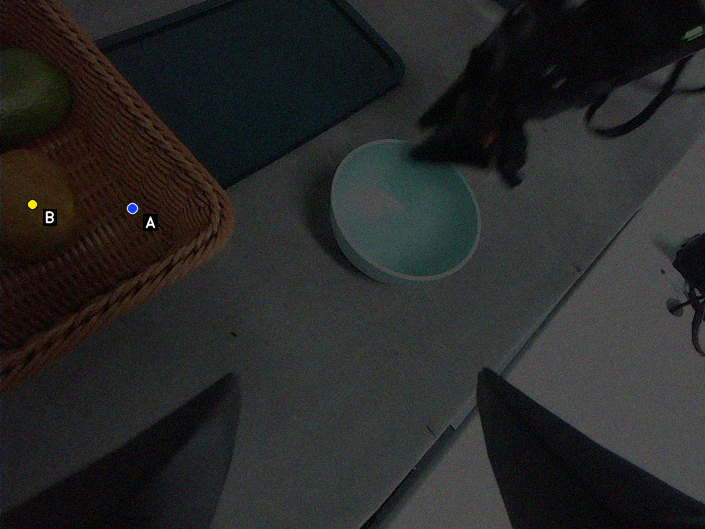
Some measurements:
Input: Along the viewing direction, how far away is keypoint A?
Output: roughly 36.0 cm
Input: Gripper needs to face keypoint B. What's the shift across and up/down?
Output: left: 19.3 cm / up: 0.1 cm
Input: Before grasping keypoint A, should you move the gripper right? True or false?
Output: false
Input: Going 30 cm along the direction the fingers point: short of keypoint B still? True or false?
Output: false
